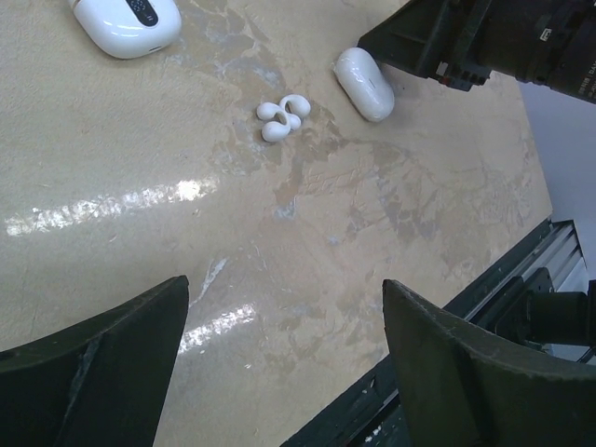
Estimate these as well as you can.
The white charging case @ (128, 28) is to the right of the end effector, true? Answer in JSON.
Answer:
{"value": false}
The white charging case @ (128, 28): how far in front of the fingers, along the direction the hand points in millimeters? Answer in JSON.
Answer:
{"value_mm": 122}
